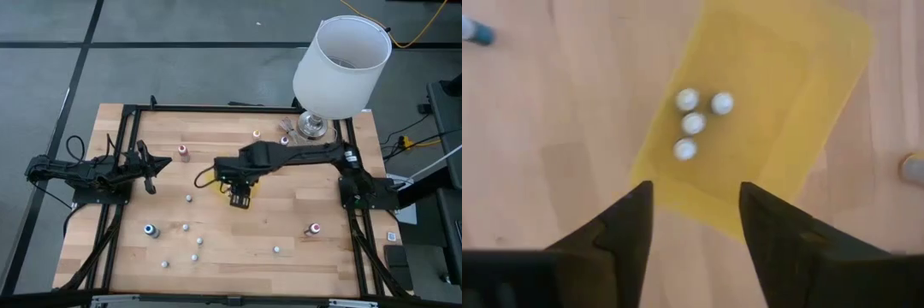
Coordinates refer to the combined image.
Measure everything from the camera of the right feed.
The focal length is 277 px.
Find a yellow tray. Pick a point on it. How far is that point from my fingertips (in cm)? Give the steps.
Where the fingertips would meet: at (700, 201), depth ~ 10.9 cm
Yellow tray: at (759, 111), depth ~ 26.4 cm
Ahead = object depth - fingertip depth = 26.4 - 10.9 = 15.5 cm
Right of the fingertips ~ 7.1 cm
Down from the fingertips ~ -6.0 cm
Distance = sqrt(ahead**2 + right**2 + down**2) = sqrt(15.5**2 + 7.1**2 + (-6.0)**2) = 18.1 cm
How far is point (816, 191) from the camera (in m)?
0.28
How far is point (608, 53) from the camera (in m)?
0.25
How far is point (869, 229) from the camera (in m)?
0.29
